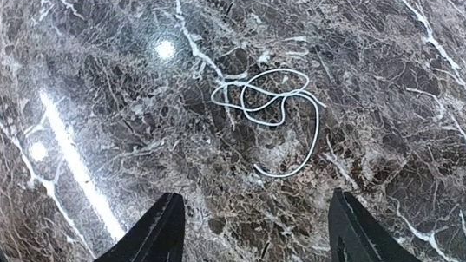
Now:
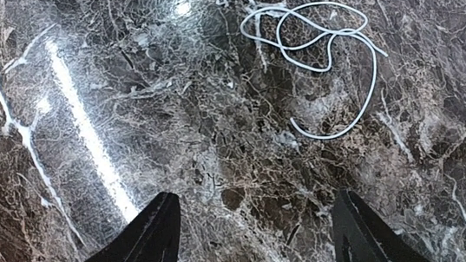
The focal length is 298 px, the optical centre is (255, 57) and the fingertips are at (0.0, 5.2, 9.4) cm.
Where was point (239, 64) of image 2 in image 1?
[214, 125]
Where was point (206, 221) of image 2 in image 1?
[199, 244]
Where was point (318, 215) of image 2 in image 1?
[283, 234]
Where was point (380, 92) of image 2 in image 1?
[326, 137]
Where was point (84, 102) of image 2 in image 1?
[97, 160]
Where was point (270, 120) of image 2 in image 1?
[240, 165]
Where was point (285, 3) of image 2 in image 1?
[246, 74]
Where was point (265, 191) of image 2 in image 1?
[240, 218]
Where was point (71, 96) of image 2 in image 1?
[86, 156]
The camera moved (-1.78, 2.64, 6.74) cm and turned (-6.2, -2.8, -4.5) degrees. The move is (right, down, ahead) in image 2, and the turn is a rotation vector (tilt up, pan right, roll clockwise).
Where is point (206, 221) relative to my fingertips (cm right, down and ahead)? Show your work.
Match in image 1: (199, 244)
Lens distortion: too large to triangulate
Estimated depth ≈ 18.0 cm
Right of the camera ≈ -3.3 cm
Down from the camera ≈ 11.2 cm
Offset = (right, down, depth) - fingertips = (-3.3, 11.2, 18.0) - (0.0, 5.2, 9.4) = (-3.3, 6.0, 8.6) cm
Is that point where the fingertips would close? no
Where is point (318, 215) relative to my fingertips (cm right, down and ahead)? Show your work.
Match in image 1: (283, 234)
Lens distortion: too large to triangulate
Estimated depth ≈ 18.2 cm
Right of the camera ≈ 4.3 cm
Down from the camera ≈ 10.9 cm
Offset = (right, down, depth) - fingertips = (4.3, 10.9, 18.2) - (0.0, 5.2, 9.4) = (4.3, 5.7, 8.8) cm
Is that point where the fingertips would close? no
